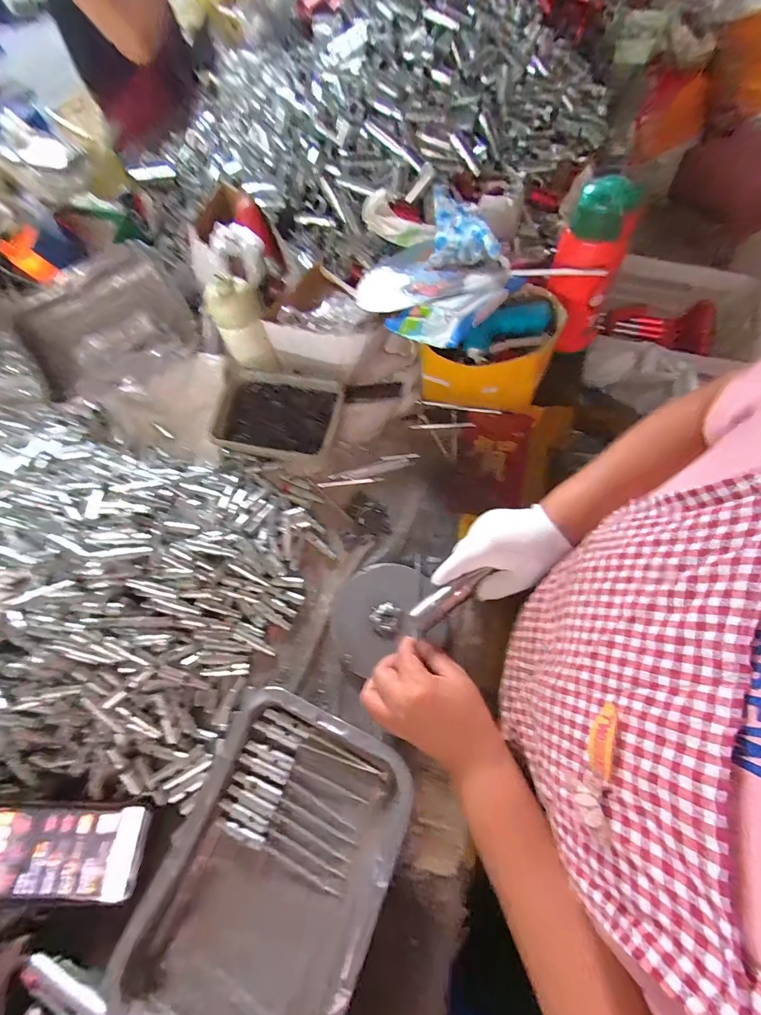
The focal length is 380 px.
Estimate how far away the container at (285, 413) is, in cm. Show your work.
Edge pixels: (216, 413), (340, 413)
Actual size ~ 17.8 cm
Size in pixels = 340 - 216 = 124 px
Depth = focal length * actual size / size in pixels = 380 * 17.8 / 124 = 54.5 cm
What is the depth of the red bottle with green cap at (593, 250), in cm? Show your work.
Edge pixels: (625, 176), (556, 351)
Actual size ~ 24.1 cm
Size in pixels = sqrt((625 - 556)**2 + (351 - 176)**2) = 188 px
Depth = focal length * actual size / size in pixels = 380 * 24.1 / 188 = 48.7 cm
